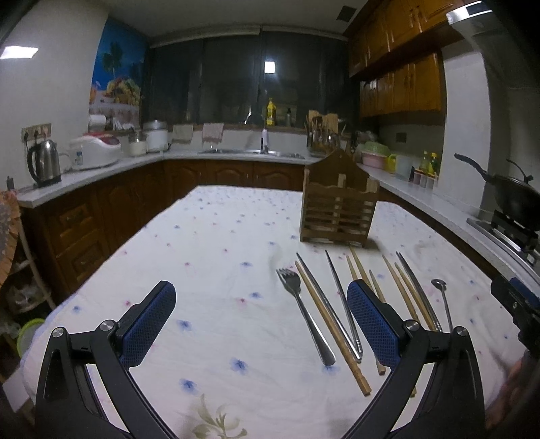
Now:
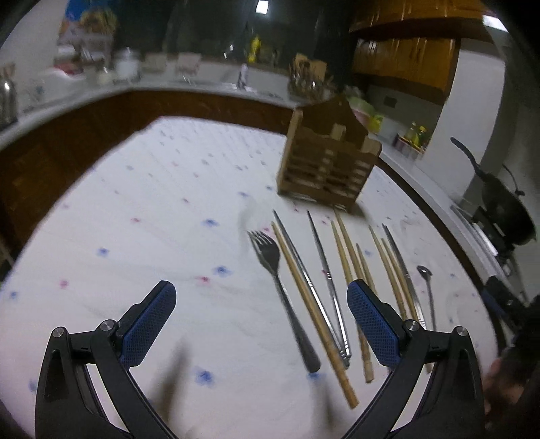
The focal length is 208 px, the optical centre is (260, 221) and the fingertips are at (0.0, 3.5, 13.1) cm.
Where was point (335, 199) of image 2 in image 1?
[349, 238]
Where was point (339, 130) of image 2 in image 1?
[341, 179]
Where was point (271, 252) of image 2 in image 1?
[294, 280]
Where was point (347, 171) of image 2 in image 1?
[357, 212]
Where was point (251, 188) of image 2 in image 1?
[278, 238]
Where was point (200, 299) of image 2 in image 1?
[238, 314]
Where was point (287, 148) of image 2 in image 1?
[303, 203]
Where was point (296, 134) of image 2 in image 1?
[307, 190]
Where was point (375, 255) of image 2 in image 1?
[388, 277]
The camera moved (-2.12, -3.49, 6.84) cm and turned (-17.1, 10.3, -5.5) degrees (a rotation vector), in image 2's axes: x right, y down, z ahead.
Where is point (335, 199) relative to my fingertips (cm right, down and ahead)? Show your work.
Same point in image 1: (349, 238)
Lens distortion: too large to triangulate
Depth ~ 34.5 cm
Right of the camera ~ 13.1 cm
Down from the camera ~ -3.8 cm
Offset = (right, down, depth) - fingertips = (13.1, -3.8, 34.5) - (0.0, 3.5, 13.1) = (13.1, -7.3, 21.4) cm
Is that point where the fingertips would close? no
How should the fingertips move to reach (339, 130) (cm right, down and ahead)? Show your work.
Same point in image 1: (341, 179)
Lens distortion: too large to triangulate
Depth ~ 28.4 cm
Right of the camera ~ 12.3 cm
Down from the camera ~ -14.1 cm
Offset = (right, down, depth) - fingertips = (12.3, -14.1, 28.4) - (0.0, 3.5, 13.1) = (12.3, -17.6, 15.3) cm
Is that point where the fingertips would close? no
